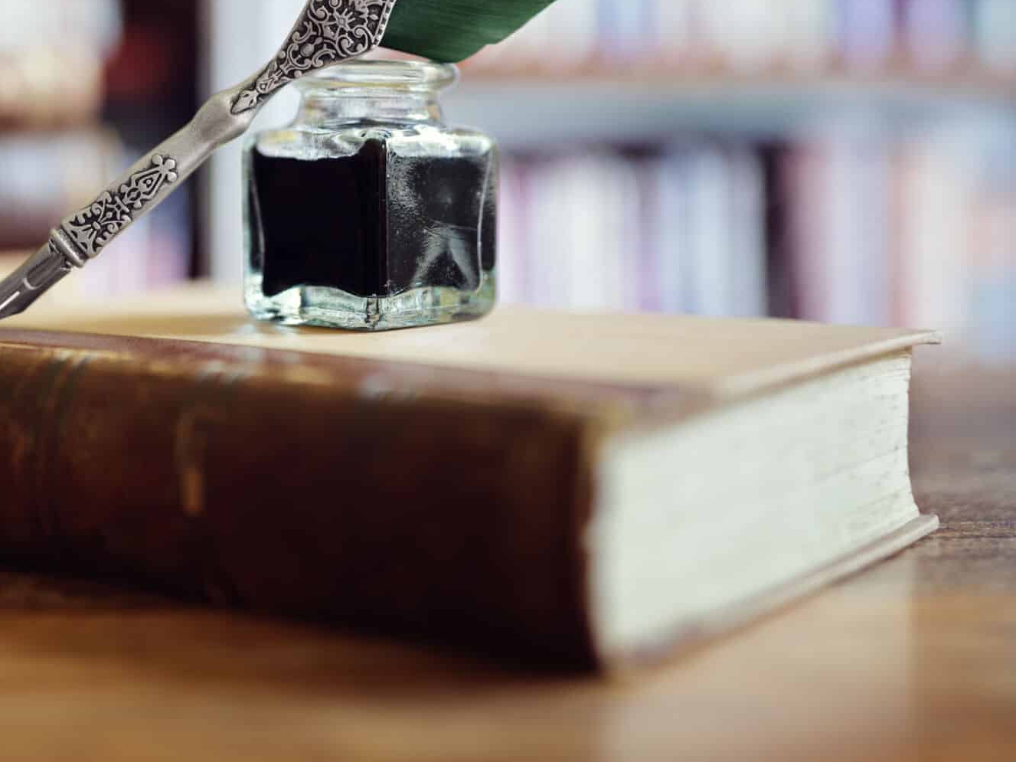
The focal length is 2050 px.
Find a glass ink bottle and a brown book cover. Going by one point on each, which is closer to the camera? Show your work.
Glass ink bottle: at (370, 204), depth: about 43.1 cm
Brown book cover: at (378, 464), depth: about 35.4 cm
Depths: 35.4 < 43.1
Answer: brown book cover
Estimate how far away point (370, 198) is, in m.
0.431
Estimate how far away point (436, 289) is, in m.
0.446
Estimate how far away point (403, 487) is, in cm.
35.1
